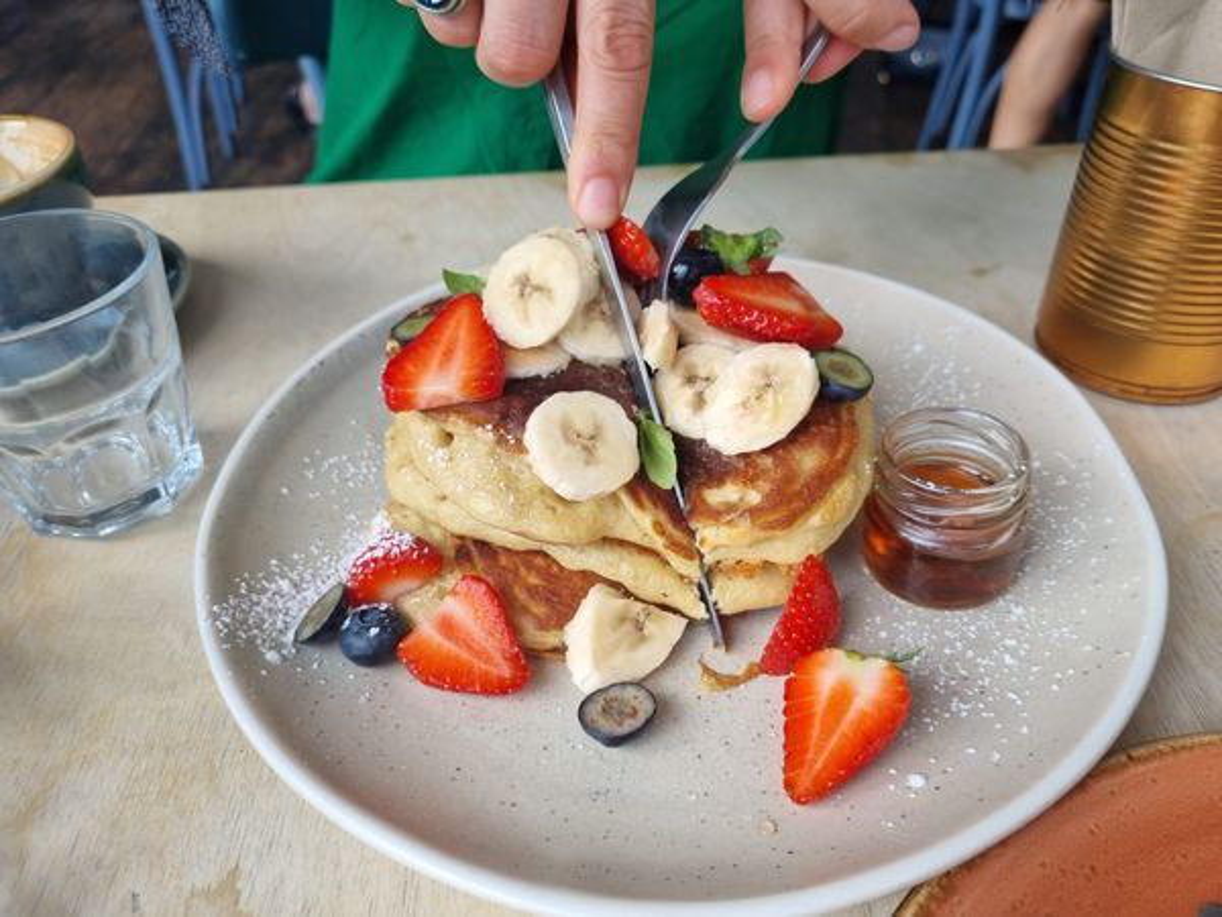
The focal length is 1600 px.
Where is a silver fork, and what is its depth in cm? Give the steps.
Position in the image: (709, 180)
Endpoints: (658, 294), (825, 29)
Apparent span = sqrt((825 - 658)^2 + (294 - 29)^2) = 313 px
True span ≈ 8.6 cm
Distance = focal length * true span / apparent span = 1600 * 8.6 / 313 = 44.0 cm
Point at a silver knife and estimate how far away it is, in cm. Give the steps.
Position in the image: (626, 314)
Endpoints: (557, 66), (724, 644)
Apparent span = sqrt((724 - 557)^2 + (644 - 66)^2) = 602 px
True span ≈ 15.1 cm
Distance = focal length * true span / apparent span = 1600 * 15.1 / 602 = 40.1 cm
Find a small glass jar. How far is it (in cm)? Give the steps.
Position in the image: (948, 508)
Endpoints: (935, 606), (960, 408)
Apparent span = sqrt((960 - 935)^2 + (606 - 408)^2) = 200 px
True span ≈ 5.2 cm
Distance = focal length * true span / apparent span = 1600 * 5.2 / 200 = 41.6 cm
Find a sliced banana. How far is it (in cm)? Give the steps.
Position in the image: (618, 638)
Endpoints: (565, 653), (685, 620)
Apparent span = sqrt((685 - 565)^2 + (653 - 620)^2) = 124 px
True span ≈ 3.1 cm
Distance = focal length * true span / apparent span = 1600 * 3.1 / 124 = 40.0 cm
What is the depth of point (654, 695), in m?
0.398
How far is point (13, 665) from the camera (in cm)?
41.3
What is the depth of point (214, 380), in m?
0.518
